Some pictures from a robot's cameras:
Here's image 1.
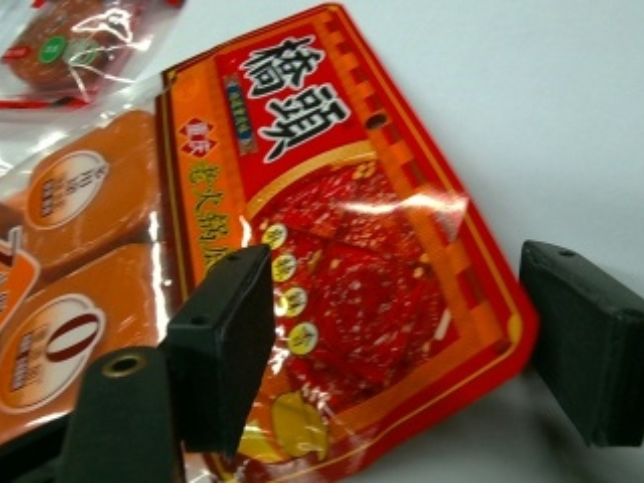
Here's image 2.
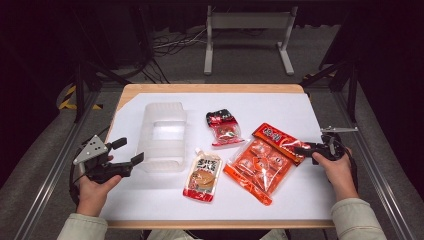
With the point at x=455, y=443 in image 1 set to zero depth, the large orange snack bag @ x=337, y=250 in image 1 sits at 21 millimeters.
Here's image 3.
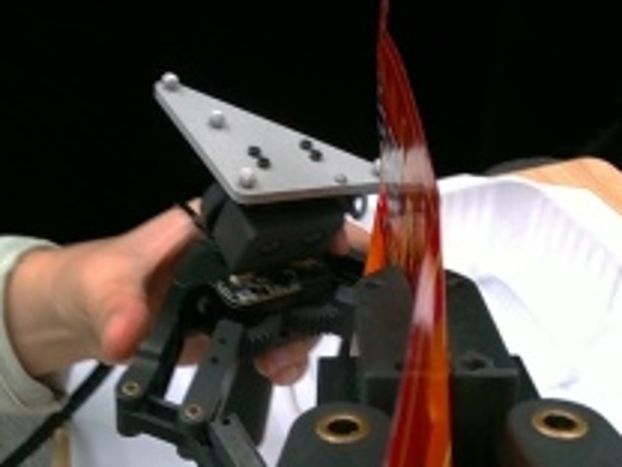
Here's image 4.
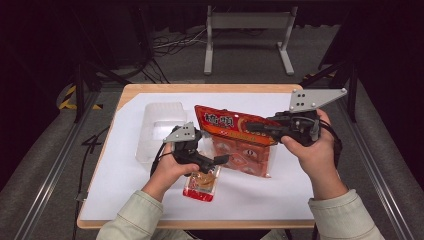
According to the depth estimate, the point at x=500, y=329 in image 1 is 89 millimeters from the camera.
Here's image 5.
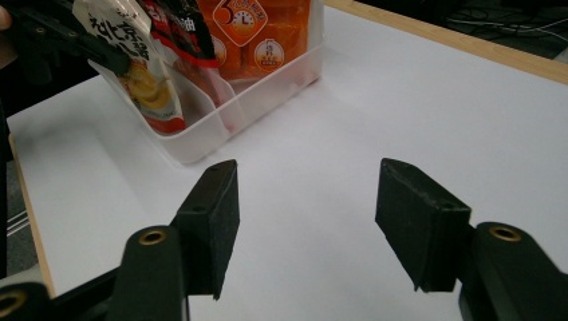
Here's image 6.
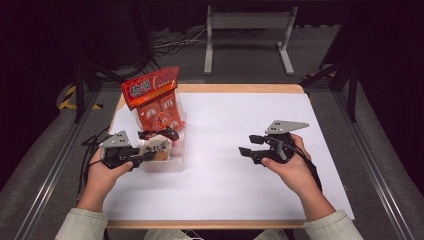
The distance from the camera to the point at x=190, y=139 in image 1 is 166 millimeters.
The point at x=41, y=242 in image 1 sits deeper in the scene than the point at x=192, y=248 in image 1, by 26 millimeters.
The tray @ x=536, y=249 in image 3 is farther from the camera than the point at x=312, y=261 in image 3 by 240 millimeters.
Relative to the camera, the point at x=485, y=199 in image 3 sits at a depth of 498 millimeters.
